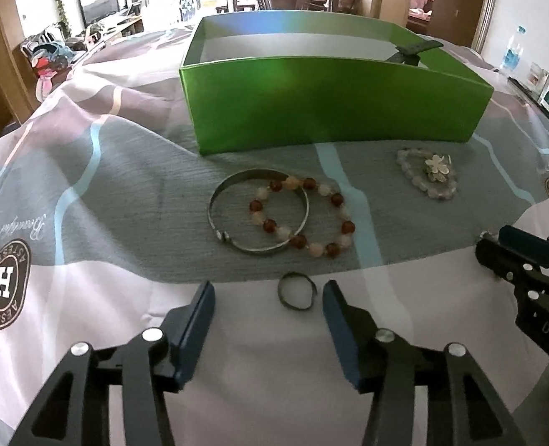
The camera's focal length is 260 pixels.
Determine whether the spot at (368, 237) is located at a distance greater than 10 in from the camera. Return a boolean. false
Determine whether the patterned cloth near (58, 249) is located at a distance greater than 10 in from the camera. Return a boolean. false
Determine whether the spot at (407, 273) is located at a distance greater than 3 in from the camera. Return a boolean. true
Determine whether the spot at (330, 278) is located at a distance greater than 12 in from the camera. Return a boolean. false
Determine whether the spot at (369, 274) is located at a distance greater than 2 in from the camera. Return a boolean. true
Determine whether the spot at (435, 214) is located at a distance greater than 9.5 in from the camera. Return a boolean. false
